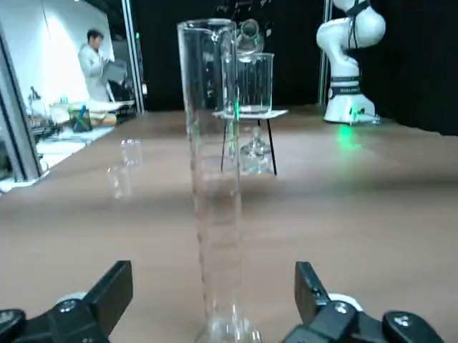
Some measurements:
Within 1 inch, is the end effector aimed at the graduated cylinder at (215, 179)? Write 1 for yes and 0 for no.
0
Tell me how far into the scene the graduated cylinder at (215, 179) sits, measured from the camera. I need it in inches.
6.5 inches
